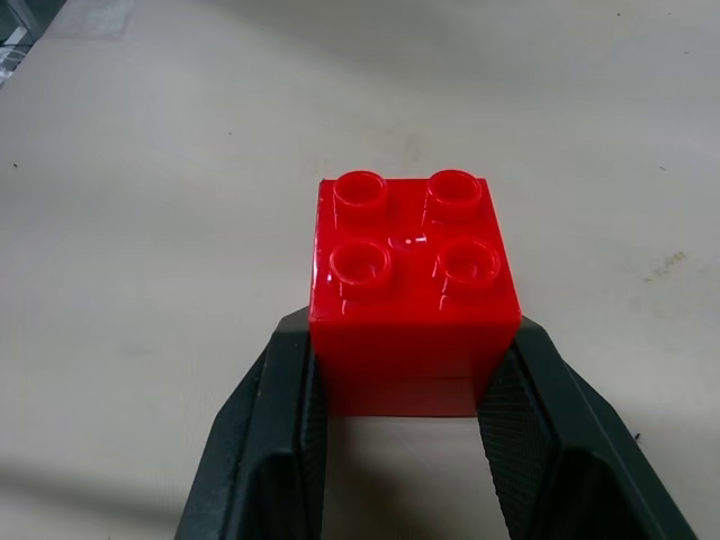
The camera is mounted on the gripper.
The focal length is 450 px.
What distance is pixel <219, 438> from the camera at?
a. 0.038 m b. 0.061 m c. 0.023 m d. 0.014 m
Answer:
b. 0.061 m
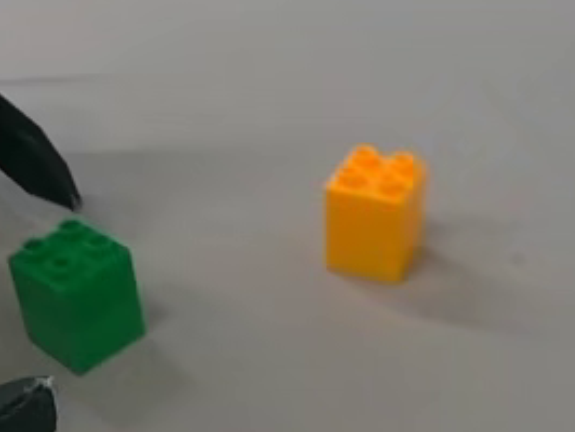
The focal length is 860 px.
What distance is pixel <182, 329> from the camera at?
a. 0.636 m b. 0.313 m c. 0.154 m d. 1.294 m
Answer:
b. 0.313 m
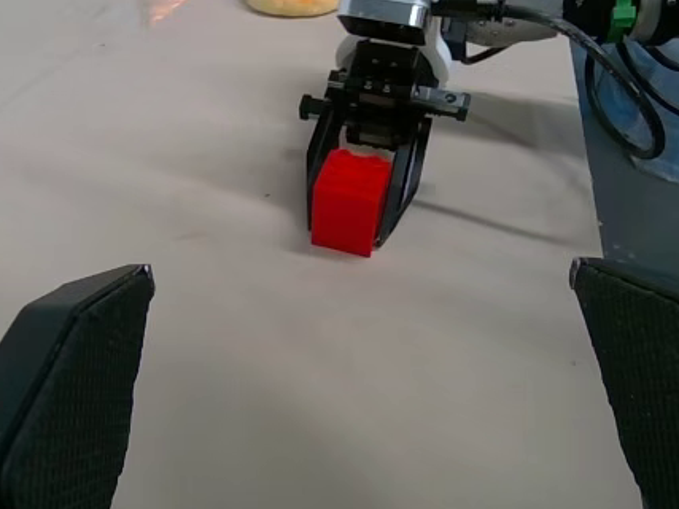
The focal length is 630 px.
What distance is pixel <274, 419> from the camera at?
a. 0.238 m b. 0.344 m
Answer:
a. 0.238 m
